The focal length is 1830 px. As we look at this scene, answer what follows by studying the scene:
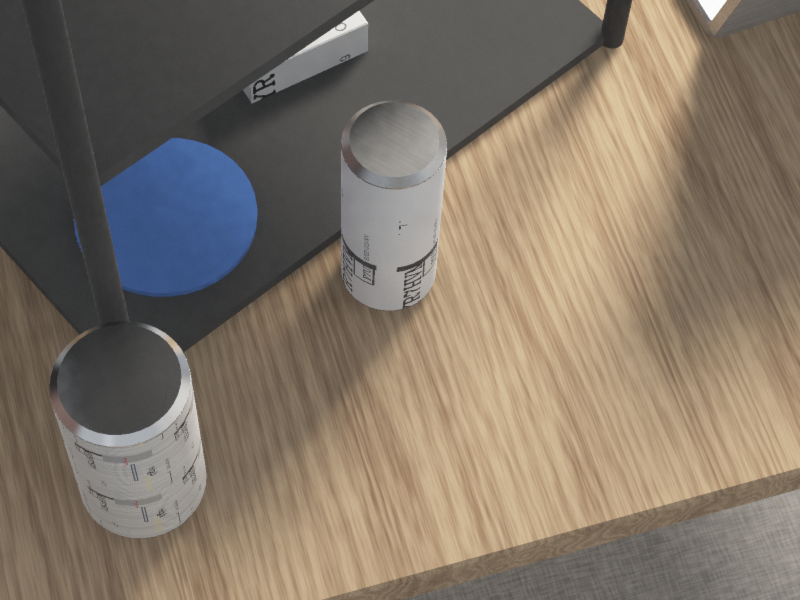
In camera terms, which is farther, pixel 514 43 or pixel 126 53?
pixel 514 43

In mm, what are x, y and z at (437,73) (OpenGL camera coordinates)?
(22, 134, -1088)

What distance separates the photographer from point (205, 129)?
106.4 cm

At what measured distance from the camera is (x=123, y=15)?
857mm

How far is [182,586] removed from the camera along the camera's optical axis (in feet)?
3.074

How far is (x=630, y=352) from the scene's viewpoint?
1.010m

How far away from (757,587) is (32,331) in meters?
1.071

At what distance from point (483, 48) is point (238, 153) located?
16.3cm

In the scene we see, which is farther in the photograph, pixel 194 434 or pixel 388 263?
pixel 388 263

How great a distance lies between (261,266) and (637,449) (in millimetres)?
230

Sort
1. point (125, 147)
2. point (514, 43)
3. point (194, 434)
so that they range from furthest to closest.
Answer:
point (514, 43)
point (194, 434)
point (125, 147)

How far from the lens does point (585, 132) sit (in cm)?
108.1

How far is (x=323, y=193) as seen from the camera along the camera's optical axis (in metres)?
1.044

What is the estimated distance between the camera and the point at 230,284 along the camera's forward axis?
1014mm

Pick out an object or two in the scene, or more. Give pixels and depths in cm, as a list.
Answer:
- can [391, 203]: 91.6 cm

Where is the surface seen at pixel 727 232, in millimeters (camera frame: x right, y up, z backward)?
(188, 39, -1050)

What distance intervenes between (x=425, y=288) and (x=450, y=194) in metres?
0.073

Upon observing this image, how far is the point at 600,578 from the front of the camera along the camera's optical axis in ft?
6.141
